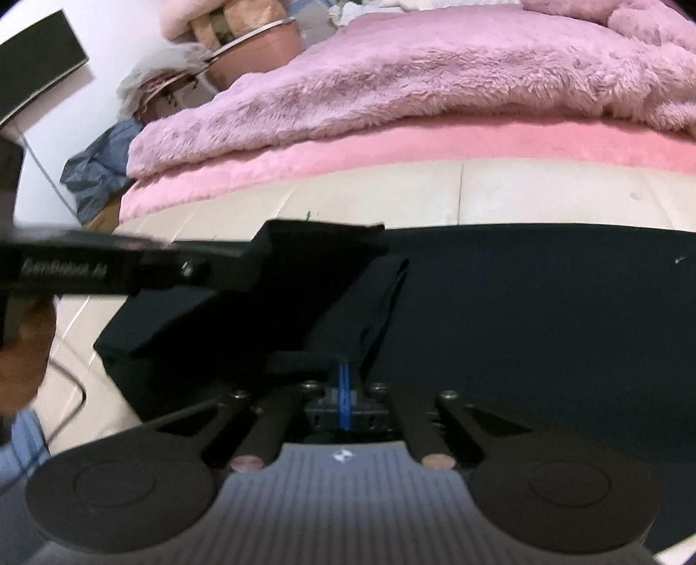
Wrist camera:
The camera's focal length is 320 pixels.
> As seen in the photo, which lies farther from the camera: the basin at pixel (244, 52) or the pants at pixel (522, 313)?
Probably the basin.
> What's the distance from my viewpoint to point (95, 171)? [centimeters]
Roughly 101.8 centimeters from the viewpoint.
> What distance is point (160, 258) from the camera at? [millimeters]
Around 116 millimeters.
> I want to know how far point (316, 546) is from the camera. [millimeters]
Around 36 millimeters.
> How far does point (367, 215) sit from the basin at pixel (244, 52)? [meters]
It's about 1.860 meters.
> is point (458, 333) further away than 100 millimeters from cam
Yes
